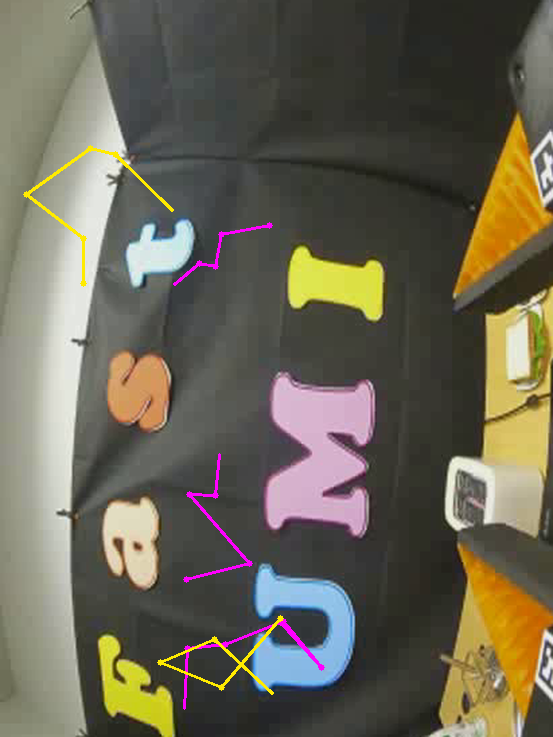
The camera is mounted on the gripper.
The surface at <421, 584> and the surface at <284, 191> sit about 1.109 m from each other.
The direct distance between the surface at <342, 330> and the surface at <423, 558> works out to 0.599 m.
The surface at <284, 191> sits 1.058 m from the camera.
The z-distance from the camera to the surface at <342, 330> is 0.967 m.
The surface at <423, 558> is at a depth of 0.838 m.
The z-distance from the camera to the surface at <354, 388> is 0.938 m.
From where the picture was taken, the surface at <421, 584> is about 0.827 m away.
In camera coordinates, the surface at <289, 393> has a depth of 0.954 m.
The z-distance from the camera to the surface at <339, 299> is 0.983 m.
